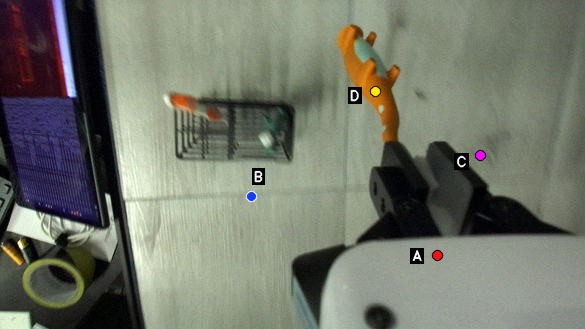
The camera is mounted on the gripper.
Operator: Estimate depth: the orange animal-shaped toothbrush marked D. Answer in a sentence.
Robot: The range from the camera to the orange animal-shaped toothbrush marked D is 17.5 cm.
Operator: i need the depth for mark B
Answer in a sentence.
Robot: Measured from the camera, mark B is 45.7 cm away.
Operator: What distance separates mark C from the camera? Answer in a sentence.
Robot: Mark C has a depth from the camera of 47.0 cm.
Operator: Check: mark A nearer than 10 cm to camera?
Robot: yes
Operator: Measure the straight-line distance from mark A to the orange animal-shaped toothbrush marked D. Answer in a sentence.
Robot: Measured point to point, mark A and the orange animal-shaped toothbrush marked D are 11.4 cm apart.
